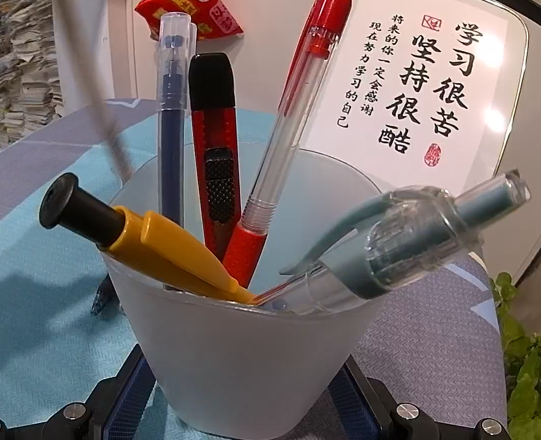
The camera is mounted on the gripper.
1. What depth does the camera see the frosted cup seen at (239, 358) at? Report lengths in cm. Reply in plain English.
The distance between the camera and the frosted cup seen at (239, 358) comes out to 6.5 cm.
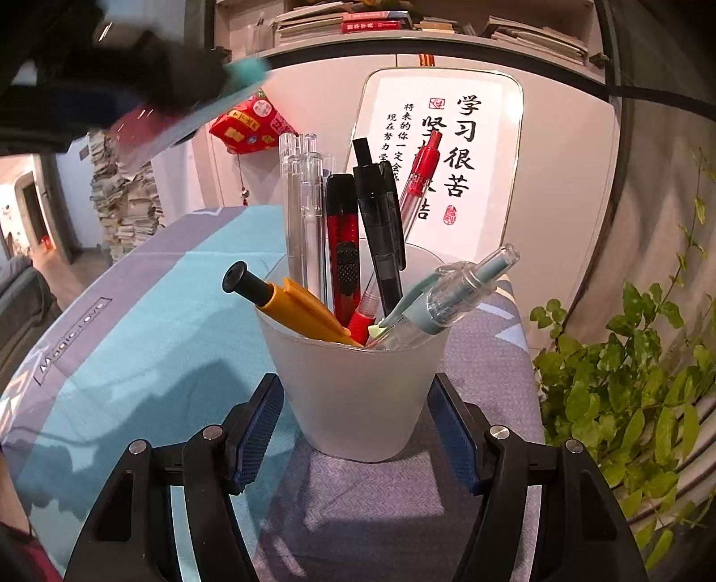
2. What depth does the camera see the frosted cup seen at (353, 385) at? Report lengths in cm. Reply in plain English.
The distance between the camera and the frosted cup seen at (353, 385) comes out to 8.8 cm.
